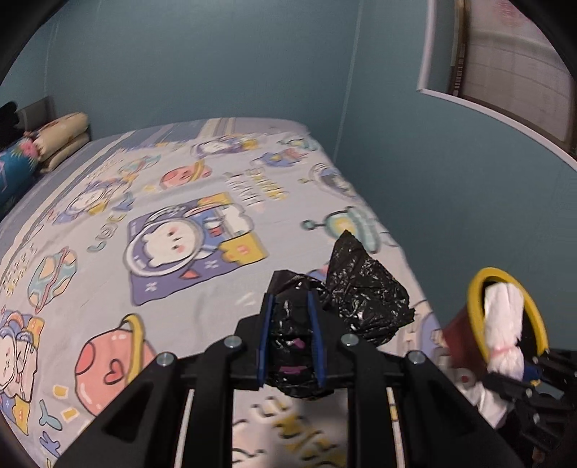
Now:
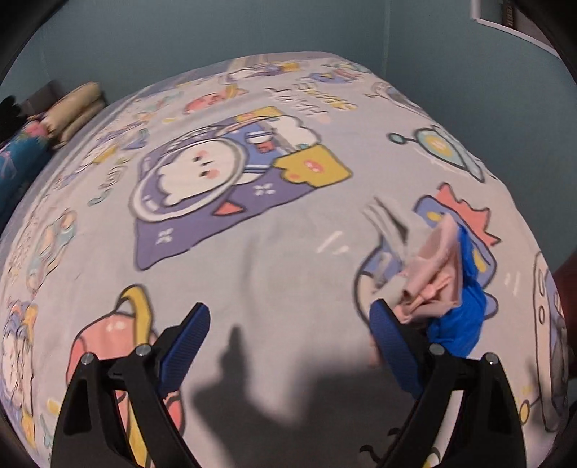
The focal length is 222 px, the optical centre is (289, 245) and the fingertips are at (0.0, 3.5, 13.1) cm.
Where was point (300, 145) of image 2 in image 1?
[238, 232]
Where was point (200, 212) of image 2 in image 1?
[173, 274]
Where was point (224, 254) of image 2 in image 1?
[186, 302]
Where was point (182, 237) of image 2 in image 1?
[162, 288]
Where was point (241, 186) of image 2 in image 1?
[198, 260]
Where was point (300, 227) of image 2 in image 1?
[229, 289]
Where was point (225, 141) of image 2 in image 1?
[190, 222]
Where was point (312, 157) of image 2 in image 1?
[244, 243]
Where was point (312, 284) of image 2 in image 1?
[232, 321]
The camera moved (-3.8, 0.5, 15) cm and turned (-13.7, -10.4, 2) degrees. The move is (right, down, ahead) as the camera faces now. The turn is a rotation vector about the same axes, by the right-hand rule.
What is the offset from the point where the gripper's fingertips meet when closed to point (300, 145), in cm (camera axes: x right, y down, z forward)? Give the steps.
Match in image 1: (238, 232)
Lens distortion: too large to triangulate
Depth ≈ 26.1 cm
Right of the camera ≈ 1.5 cm
Down from the camera ≈ -12.6 cm
From the fingertips = (right, down, depth) - fingertips = (1.5, -12.6, 26.1) - (0.0, 3.5, 13.1) = (1.5, -16.1, 13.0) cm
If I closed now, would that point be between the fingertips? no
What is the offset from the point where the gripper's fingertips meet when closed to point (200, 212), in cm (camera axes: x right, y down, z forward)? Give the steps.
Match in image 1: (173, 274)
Lens distortion: too large to triangulate
Depth ≈ 20.9 cm
Right of the camera ≈ -8.9 cm
Down from the camera ≈ -3.3 cm
From the fingertips = (right, down, depth) - fingertips = (-8.9, -3.3, 20.9) - (0.0, 3.5, 13.1) = (-8.9, -6.8, 7.8) cm
If I closed now, would that point be between the fingertips? no
